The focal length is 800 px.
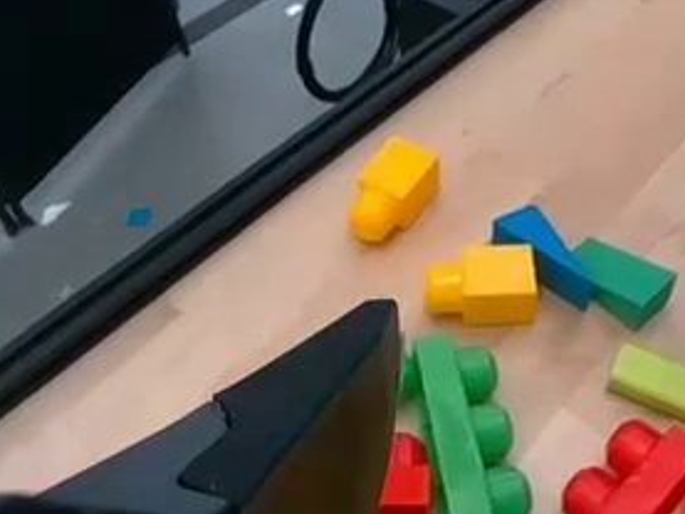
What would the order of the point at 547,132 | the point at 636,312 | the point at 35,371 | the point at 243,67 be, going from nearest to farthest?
1. the point at 636,312
2. the point at 35,371
3. the point at 547,132
4. the point at 243,67

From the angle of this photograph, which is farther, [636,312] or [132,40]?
[132,40]

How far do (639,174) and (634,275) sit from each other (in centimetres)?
9.3

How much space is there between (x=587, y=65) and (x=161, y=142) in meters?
1.28

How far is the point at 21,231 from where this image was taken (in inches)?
62.78

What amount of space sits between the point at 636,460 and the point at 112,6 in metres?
1.50

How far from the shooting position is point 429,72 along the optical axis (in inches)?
20.99

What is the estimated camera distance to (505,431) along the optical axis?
368 mm

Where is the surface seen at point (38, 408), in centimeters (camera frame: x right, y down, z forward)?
(-14.4, 7.3, 43.4)

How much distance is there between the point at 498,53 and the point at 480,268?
0.669 ft

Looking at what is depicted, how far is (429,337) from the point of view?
0.39 meters

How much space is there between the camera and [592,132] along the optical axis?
0.50 metres

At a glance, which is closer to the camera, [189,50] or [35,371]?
[35,371]

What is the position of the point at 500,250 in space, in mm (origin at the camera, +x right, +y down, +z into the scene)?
(84, -3, 416)

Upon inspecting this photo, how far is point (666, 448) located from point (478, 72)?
0.965 feet

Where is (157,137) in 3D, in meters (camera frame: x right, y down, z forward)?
(-0.359, -0.243, 1.701)

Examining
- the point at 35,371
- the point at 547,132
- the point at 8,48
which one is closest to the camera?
the point at 35,371

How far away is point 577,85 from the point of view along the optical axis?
1.713 feet

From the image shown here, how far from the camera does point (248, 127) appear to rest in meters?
1.69

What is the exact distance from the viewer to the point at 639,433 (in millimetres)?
352

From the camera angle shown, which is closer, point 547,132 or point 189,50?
point 547,132

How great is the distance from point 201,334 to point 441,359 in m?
0.13

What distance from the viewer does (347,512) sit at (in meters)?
0.09
